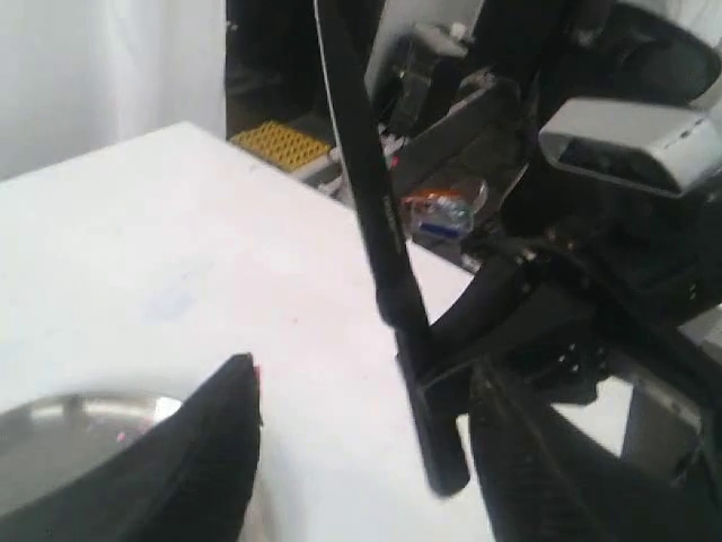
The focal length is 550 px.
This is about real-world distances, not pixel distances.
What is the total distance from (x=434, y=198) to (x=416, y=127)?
0.764 m

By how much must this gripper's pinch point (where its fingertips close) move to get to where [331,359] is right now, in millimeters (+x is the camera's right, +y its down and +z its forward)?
(-32, 90, 472)

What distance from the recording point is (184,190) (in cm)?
78.3

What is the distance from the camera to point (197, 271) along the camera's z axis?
2.144 feet

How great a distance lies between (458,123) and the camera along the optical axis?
3.316 m

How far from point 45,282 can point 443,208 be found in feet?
6.008

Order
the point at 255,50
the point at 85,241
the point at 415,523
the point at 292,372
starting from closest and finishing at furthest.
the point at 415,523, the point at 292,372, the point at 85,241, the point at 255,50

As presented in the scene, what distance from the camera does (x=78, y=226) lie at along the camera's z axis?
668 mm

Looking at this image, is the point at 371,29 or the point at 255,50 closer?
the point at 371,29

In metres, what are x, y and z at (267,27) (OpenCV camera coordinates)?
(-0.455, -1.076, 2.765)

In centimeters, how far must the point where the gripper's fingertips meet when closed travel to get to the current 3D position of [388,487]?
41.0

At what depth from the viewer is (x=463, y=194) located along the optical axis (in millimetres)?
2493

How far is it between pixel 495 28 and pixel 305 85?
1.264m

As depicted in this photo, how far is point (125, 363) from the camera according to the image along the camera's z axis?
52.7 centimetres

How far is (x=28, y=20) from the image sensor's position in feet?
2.324

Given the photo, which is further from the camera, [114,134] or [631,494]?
[114,134]

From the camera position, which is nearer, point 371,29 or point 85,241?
point 85,241

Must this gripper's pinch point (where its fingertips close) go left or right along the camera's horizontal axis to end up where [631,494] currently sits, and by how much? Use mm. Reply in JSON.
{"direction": "right", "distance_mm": 32}

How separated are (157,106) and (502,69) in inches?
111.65

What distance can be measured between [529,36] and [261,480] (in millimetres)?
3300

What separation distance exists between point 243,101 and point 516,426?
9.365 ft

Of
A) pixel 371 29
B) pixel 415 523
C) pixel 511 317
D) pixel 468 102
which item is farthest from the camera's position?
pixel 468 102

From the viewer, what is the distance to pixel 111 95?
0.873 m

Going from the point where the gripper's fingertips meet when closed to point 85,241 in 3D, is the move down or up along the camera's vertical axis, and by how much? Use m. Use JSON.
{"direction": "up", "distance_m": 0.037}

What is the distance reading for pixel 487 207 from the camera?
254.0cm

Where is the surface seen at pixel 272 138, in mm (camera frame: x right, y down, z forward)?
(-382, -467, 2428)

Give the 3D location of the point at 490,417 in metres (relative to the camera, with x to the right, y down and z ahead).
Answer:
(0.024, 0.032, 0.103)
